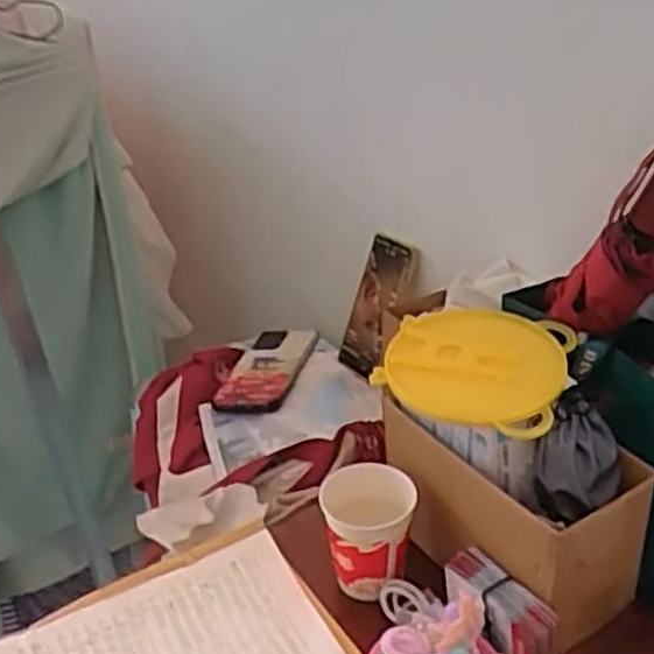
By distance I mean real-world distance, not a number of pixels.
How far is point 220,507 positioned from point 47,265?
343 mm

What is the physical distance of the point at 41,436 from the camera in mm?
1051

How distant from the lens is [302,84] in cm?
102.8

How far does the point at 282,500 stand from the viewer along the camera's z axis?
31.73 inches

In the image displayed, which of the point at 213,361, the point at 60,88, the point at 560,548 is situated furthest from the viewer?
the point at 213,361

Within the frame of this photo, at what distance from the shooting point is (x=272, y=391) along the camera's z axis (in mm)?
919

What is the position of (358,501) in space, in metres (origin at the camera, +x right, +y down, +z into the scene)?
(0.024, 0.134, 0.659)

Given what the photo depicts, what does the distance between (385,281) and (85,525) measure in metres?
0.52

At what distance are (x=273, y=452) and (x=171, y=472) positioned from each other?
0.11 m

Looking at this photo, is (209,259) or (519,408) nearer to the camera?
(519,408)

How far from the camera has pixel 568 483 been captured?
570mm

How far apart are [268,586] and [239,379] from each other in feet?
1.01

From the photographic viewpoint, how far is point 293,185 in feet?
4.31

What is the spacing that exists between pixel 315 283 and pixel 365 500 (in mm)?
927

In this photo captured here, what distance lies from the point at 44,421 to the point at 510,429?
0.65 meters

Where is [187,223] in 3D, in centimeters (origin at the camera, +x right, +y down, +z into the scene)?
(-22.0, -16.4, 137.1)

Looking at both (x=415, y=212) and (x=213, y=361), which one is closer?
(x=213, y=361)

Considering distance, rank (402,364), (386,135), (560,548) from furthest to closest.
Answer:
1. (386,135)
2. (402,364)
3. (560,548)

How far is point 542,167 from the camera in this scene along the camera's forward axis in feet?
4.38

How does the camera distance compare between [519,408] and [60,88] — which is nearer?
[519,408]

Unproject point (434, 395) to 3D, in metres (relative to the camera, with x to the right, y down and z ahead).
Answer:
(0.077, 0.049, 0.612)

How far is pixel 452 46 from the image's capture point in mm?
978

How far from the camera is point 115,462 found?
113.7 centimetres
